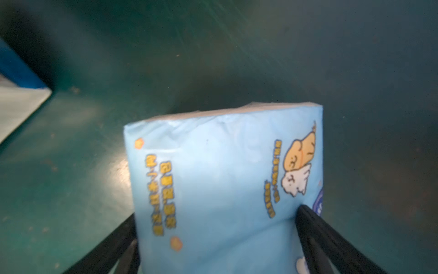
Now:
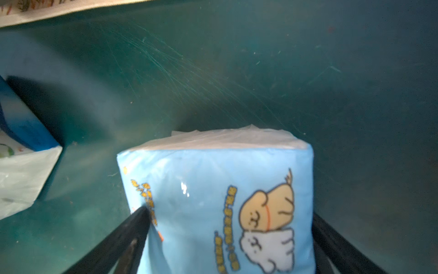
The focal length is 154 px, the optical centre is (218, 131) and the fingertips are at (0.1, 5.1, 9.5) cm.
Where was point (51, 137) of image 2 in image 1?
[36, 77]
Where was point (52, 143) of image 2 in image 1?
[39, 83]
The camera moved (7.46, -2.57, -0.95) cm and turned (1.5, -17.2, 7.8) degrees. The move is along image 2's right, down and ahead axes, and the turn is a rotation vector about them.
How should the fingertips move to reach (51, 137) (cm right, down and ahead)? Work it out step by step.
Same point in image 1: (36, 77)
Lens distortion: small
Corrected for the turn = (36, 77) rotated by (-1.5, 17.2, -7.8) degrees = (117, 110)
Disparity in x = 117 - 51 = 66 px
Pixels from centre = 117 - 218 = -101 px
Depth = (focal length * move right - pixels from centre * move ahead) / disparity = (154 * 7.46 - (-101) * (-0.95)) / 66 = (1148.84 - 95.95) / 66 = 1052.89 / 66 = 16.0 cm
Right of the camera ≈ -17.5 cm
Down from the camera ≈ 0.6 cm
From the fingertips = (right, down, depth) - fingertips = (-17.5, 0.6, 16.0) - (0.1, 5.1, 9.5) = (-17.6, -4.5, 6.5) cm
If I closed now, would that point be between the fingertips? no
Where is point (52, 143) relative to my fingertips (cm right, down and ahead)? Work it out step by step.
Same point in image 1: (39, 83)
Lens distortion: small
Corrected for the turn = (39, 83) rotated by (-1.5, 17.2, -7.8) degrees = (119, 114)
Disparity in x = 119 - 52 = 67 px
Pixels from centre = 119 - 218 = -99 px
Depth = (focal length * move right - pixels from centre * move ahead) / disparity = (154 * 7.46 - (-99) * (-0.95)) / 67 = (1148.84 - 94.05) / 67 = 1054.79 / 67 = 15.7 cm
Right of the camera = (x - centre x) * depth / focal length = (52 - 218) * 15.7 / 154 = -16.9 cm
Down from the camera = (y - centre y) * depth / focal length = (143 - 131) * 15.7 / 154 = 1.2 cm
From the fingertips = (right, down, depth) - fingertips = (-16.9, 1.2, 15.7) - (0.1, 5.1, 9.5) = (-17.0, -3.9, 6.2) cm
If I closed now, would that point be between the fingertips? no
